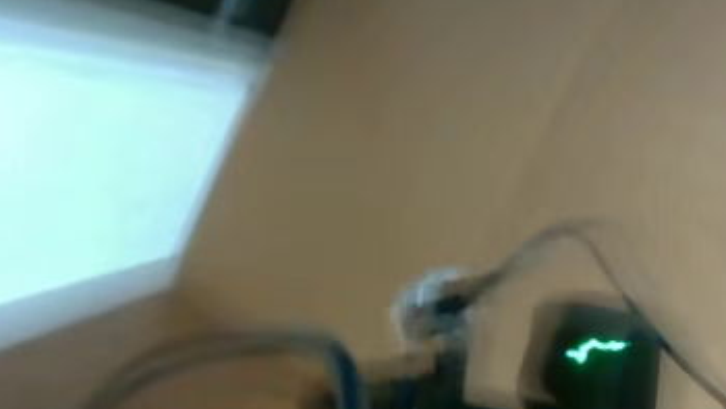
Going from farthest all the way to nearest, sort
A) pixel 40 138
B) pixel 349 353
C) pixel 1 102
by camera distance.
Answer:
pixel 349 353 → pixel 40 138 → pixel 1 102

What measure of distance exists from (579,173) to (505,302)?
208 mm

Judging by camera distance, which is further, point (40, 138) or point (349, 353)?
point (349, 353)

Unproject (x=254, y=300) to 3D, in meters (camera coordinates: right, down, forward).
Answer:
(-0.175, 0.154, 1.071)

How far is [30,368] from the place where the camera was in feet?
2.396

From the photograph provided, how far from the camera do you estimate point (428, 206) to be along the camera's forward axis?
0.979 meters

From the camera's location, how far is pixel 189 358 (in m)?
0.905

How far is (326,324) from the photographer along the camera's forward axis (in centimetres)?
104.0

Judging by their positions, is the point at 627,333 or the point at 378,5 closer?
the point at 627,333

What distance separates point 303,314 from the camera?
1.049m

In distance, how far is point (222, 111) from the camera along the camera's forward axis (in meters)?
0.997

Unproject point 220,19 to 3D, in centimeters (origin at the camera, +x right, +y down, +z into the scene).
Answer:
(-20.0, -25.7, 96.3)

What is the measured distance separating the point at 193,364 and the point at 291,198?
0.952 feet

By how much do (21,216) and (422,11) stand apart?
1.881ft

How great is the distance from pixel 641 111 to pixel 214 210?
64.4cm

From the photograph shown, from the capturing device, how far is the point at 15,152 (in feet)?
2.210

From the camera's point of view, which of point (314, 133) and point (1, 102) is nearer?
point (1, 102)

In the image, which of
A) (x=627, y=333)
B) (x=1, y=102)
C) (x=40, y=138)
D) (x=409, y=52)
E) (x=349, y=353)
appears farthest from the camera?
(x=349, y=353)

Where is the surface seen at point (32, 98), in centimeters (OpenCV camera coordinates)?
(-32.1, -10.2, 65.7)

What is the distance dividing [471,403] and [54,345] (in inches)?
22.91

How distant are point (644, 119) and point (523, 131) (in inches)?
6.05

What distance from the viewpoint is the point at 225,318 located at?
1.052 m

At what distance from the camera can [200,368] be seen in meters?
0.896
